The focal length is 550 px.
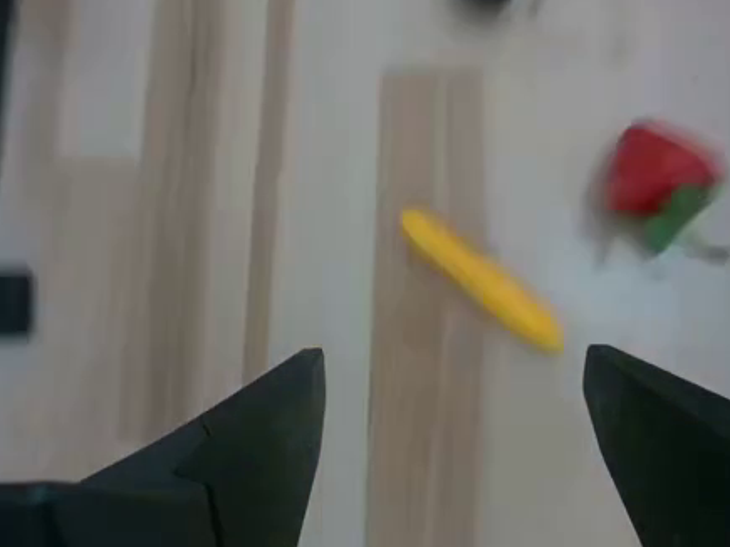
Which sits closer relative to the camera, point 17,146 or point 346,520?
point 346,520

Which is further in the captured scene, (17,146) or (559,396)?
(17,146)

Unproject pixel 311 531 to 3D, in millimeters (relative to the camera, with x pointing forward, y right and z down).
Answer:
(183, -18, 86)

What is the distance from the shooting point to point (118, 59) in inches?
8.32

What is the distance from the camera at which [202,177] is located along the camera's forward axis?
0.202 m

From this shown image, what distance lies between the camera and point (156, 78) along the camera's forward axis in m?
0.209

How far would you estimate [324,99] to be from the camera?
20.1cm

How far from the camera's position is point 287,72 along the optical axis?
0.203 m

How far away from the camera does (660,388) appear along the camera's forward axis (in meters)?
0.080

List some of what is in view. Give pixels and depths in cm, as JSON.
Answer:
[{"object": "strawberry", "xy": [658, 177], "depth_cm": 15.6}]

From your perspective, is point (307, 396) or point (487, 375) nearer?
point (307, 396)

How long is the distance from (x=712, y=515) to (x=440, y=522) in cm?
12.5

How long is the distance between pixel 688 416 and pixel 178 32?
0.211 meters

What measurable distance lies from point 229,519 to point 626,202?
0.149m

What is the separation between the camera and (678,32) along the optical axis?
0.189 meters

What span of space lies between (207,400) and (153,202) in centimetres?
7.4

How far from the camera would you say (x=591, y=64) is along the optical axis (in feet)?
0.627

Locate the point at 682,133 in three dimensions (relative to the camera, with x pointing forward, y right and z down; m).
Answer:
(0.185, 0.112, -0.050)
